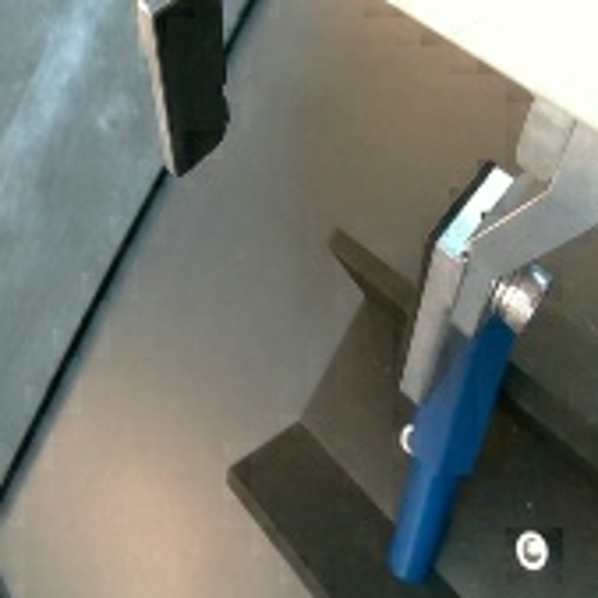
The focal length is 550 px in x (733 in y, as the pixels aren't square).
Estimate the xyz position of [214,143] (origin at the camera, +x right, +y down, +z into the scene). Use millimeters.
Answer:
(-26, -35, 170)

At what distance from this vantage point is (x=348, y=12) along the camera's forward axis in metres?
0.299

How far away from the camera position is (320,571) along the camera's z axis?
0.192 m

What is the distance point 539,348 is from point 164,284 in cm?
19.5

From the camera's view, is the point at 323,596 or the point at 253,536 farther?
the point at 253,536

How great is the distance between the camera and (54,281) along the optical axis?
12.55 inches

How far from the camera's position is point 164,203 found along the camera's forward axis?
1.071 feet

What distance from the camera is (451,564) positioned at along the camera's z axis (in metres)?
0.201

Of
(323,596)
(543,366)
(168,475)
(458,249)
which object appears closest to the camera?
(458,249)

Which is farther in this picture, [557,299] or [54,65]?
[54,65]

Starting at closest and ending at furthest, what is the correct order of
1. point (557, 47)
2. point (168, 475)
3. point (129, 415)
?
point (557, 47)
point (168, 475)
point (129, 415)

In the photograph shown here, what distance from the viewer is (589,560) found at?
0.601 feet

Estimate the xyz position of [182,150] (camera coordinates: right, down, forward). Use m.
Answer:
(-0.034, -0.032, 0.162)

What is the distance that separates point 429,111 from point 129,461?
0.203 metres

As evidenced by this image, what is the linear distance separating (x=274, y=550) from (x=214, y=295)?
0.346 feet

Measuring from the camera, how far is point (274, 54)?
0.315 m

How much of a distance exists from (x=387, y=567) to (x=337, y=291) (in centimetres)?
9.9

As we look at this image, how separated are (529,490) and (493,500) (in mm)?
12

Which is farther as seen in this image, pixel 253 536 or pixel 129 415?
pixel 129 415

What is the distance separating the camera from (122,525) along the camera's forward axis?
0.927ft

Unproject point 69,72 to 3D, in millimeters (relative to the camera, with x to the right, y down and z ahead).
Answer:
(-130, -96, 312)

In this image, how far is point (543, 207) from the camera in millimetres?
92
